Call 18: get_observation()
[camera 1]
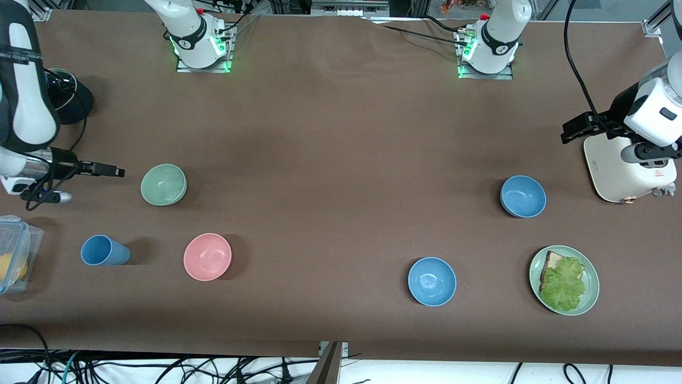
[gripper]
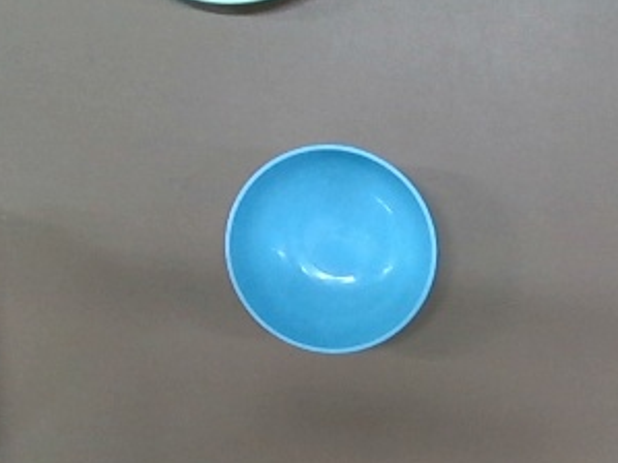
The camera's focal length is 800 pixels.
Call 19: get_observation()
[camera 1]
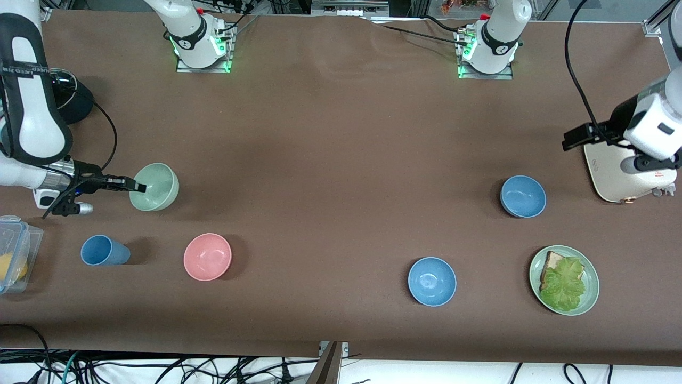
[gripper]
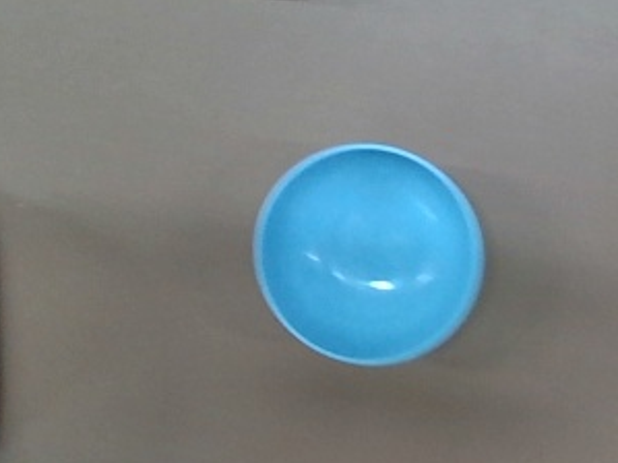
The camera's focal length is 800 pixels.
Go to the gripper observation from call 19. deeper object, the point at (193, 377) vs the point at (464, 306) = The point at (193, 377)
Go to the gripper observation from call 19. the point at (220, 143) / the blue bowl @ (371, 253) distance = 12.0 cm
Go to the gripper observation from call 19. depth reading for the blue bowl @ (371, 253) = 52.8 cm
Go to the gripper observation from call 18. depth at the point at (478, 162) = 54.5 cm
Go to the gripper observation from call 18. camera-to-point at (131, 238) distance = 59.2 cm
